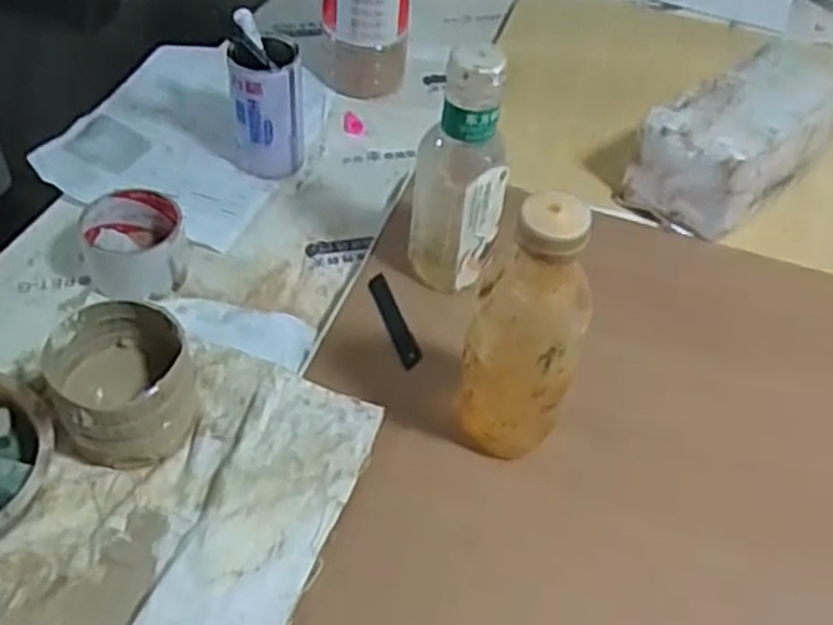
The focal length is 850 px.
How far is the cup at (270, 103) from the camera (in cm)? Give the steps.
Endpoints: (249, 9), (260, 178)
Actual size ≈ 15.3 cm
Size in pixels = √((260 - 249)² + (178 - 9)²) = 169 px
Depth = focal length × actual size / size in pixels = 850 × 15.3 / 169 = 77.0 cm
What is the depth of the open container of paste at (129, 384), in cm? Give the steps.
Endpoints: (119, 300), (119, 468)
Actual size ≈ 11.4 cm
Size in pixels = 468 - 300 = 168 px
Depth = focal length × actual size / size in pixels = 850 × 11.4 / 168 = 57.7 cm
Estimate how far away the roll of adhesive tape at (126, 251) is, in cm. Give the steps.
Endpoints: (132, 188), (132, 300)
Actual size ≈ 9.0 cm
Size in pixels = 300 - 188 = 112 px
Depth = focal length × actual size / size in pixels = 850 × 9.0 / 112 = 68.3 cm
